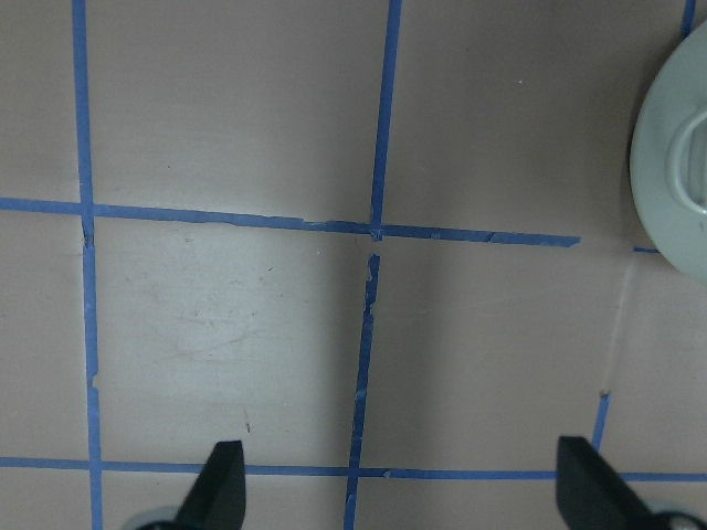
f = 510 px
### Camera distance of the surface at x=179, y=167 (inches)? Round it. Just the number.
16

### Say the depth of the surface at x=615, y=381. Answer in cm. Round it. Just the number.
49

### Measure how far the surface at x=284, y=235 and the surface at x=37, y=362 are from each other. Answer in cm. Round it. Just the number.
24

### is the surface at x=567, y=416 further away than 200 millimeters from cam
yep

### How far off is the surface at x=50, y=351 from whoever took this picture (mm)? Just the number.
443

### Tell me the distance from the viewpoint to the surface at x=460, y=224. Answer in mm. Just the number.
443

